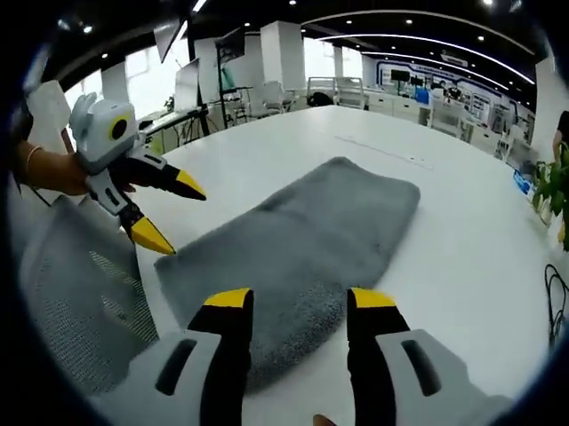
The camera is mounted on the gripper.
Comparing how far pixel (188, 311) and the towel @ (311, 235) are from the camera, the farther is the towel @ (311, 235).
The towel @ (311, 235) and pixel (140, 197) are 0.417 metres apart.
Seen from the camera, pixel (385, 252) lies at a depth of 0.203 metres.
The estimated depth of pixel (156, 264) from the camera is 0.179 metres.
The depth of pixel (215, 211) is 0.287 metres.
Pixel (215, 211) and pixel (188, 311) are 0.176 metres apart.
